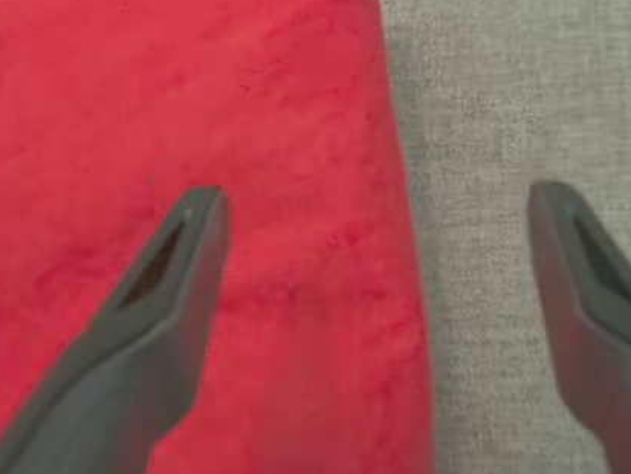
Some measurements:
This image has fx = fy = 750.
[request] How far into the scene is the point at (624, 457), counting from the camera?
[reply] Around 0.077 m
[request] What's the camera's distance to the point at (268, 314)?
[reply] Around 0.130 m
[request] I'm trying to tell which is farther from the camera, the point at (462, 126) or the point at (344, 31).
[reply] The point at (462, 126)
